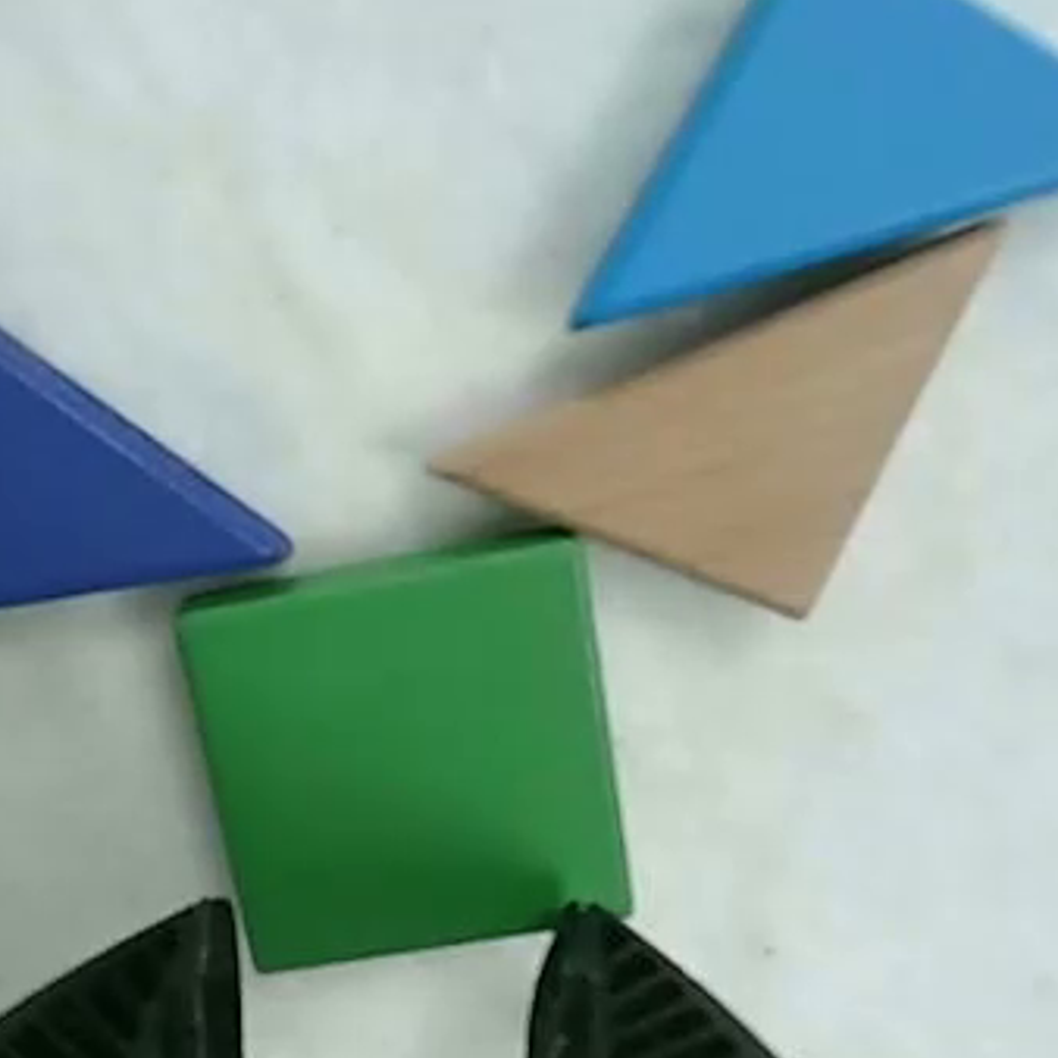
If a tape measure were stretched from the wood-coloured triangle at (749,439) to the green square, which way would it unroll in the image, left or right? left
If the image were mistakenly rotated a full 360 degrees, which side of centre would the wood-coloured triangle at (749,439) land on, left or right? right
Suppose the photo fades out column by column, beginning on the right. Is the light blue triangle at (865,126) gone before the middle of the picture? yes
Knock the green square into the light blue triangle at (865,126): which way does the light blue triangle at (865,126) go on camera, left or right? right
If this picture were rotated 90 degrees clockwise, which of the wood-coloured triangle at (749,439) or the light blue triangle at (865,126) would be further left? the wood-coloured triangle
